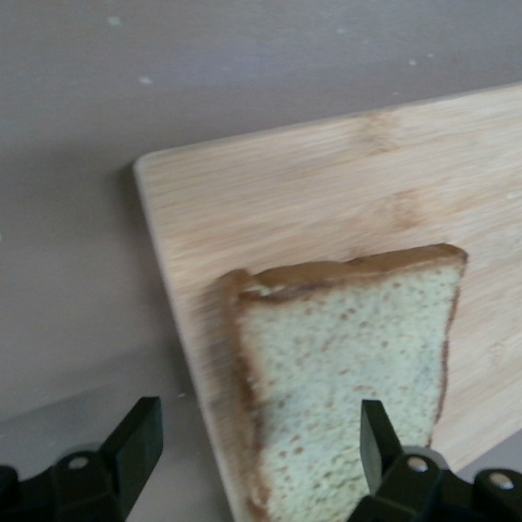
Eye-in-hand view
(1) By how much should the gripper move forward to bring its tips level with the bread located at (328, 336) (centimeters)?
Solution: 1.2 cm
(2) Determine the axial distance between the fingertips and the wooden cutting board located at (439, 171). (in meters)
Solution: 0.046 m
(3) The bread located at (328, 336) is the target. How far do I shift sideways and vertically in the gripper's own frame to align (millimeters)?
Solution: right 26 mm, up 28 mm
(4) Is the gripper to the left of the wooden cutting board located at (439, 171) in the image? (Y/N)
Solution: Y
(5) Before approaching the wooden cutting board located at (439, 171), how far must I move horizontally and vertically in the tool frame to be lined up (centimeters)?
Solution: right 8.1 cm, up 9.8 cm
